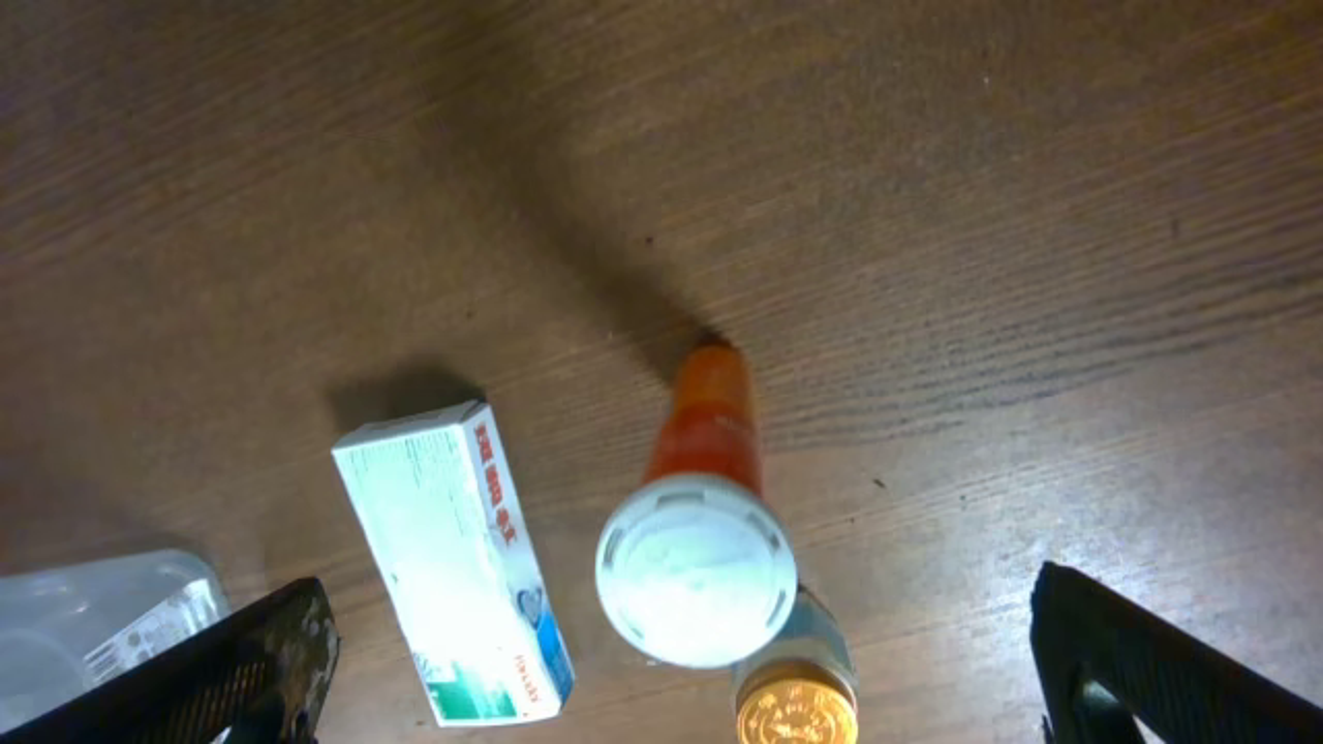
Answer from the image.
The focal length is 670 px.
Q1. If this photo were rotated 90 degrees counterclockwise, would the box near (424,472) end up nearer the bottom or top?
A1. bottom

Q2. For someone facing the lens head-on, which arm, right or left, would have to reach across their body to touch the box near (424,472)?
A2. left

